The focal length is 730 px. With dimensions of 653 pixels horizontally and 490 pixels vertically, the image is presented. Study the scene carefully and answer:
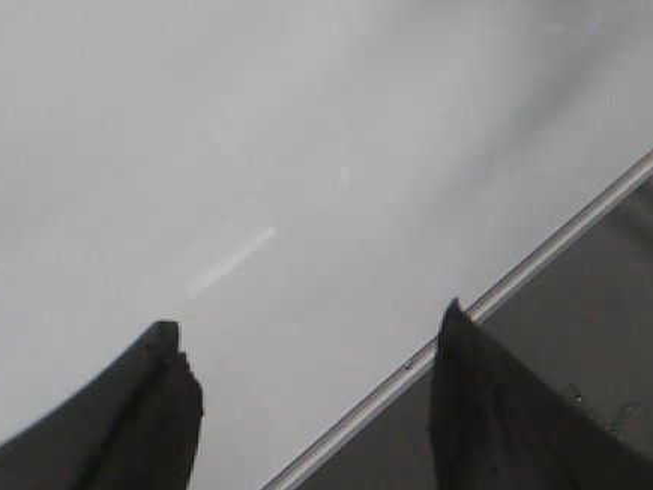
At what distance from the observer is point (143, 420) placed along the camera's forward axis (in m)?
0.094

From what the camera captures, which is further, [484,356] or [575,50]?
[575,50]

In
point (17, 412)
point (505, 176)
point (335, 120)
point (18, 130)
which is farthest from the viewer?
point (505, 176)

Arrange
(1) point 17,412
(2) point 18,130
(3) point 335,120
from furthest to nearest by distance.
(3) point 335,120
(1) point 17,412
(2) point 18,130

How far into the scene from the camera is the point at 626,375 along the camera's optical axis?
3.781ft

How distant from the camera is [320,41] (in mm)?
341

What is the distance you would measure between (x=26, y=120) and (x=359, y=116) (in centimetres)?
15.8

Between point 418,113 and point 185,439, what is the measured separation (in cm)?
29.9

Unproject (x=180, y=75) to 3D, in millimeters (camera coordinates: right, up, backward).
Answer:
(-62, 72, -311)

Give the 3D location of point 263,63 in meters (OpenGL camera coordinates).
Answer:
(-0.029, 0.082, -0.330)

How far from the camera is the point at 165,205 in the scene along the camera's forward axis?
1.084ft

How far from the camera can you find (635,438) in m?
1.113

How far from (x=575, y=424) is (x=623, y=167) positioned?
0.446 metres

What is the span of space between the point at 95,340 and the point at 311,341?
0.121 metres

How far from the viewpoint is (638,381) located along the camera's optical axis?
114.7 cm

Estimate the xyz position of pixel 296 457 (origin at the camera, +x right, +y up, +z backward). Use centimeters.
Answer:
(-1.8, -12.3, -43.6)

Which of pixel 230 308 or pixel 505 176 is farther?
pixel 505 176

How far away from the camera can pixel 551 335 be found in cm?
118.2

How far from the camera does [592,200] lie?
0.491 meters

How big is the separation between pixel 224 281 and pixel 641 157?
0.307 meters

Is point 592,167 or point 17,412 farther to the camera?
point 592,167

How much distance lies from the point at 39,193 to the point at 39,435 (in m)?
0.234

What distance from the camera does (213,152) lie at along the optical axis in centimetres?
33.3
